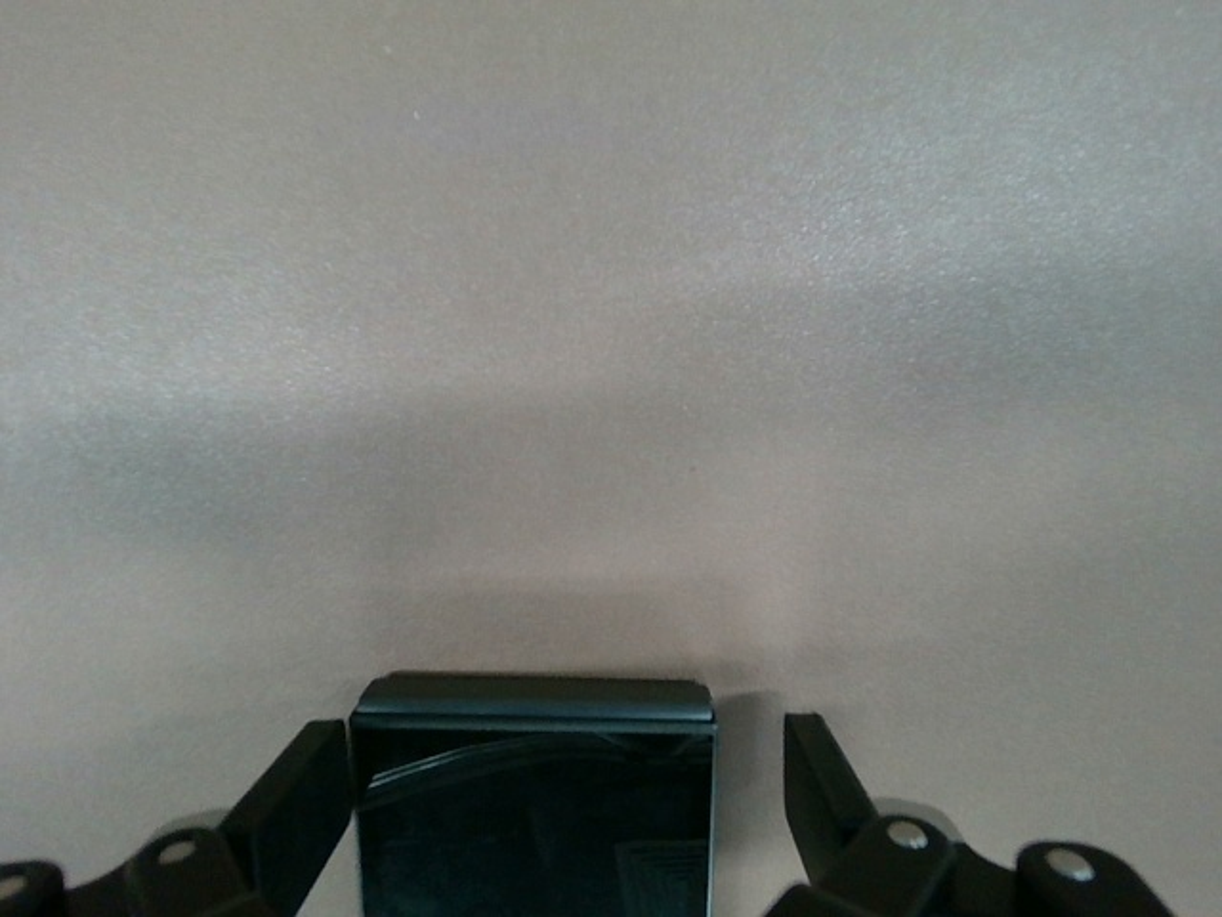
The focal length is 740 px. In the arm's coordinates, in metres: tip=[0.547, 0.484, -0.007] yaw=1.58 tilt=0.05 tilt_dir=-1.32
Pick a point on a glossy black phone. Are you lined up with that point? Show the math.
Glossy black phone: pixel (535, 803)
Where the gripper would land: (567, 730)
Offset right in the image ≈ -0.004 m
Offset up in the image ≈ -0.003 m
Image right, in the arm's axes = (cos(yaw), sin(yaw)) = (cos(1.58), sin(1.58)) = (-0.009, 1.000)
Image up, in the arm's axes = (-sin(yaw), cos(yaw)) = (-1.000, -0.009)
Move = offset right × image right + offset up × image up = -0.004 × (-0.009, 1.000) + (-0.003) × (-1.000, -0.009) = (0.003, -0.004) m
Target = tip + move = (0.547, 0.484) + (0.003, -0.004) = (0.550, 0.480) m
Length of the move = √(0.003² + (-0.004)²) = 0.005 m
Lined up (within 0.02 m)? 0.005 < 0.02, so yes
